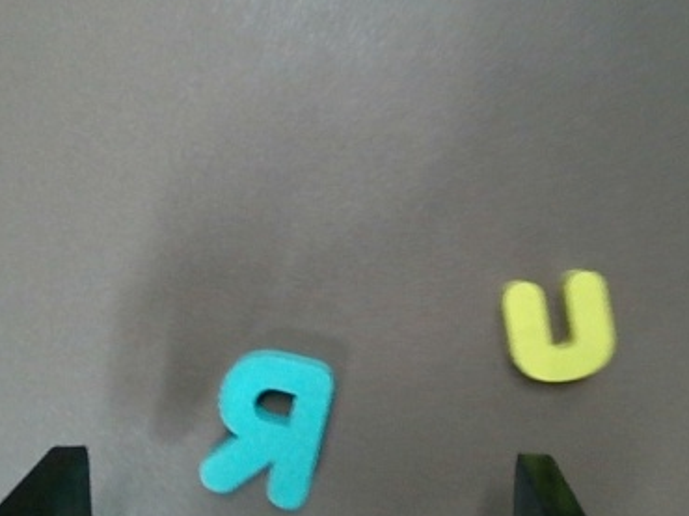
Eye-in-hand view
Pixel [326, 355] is 0.0 cm above the table.
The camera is 17.3 cm above the table.
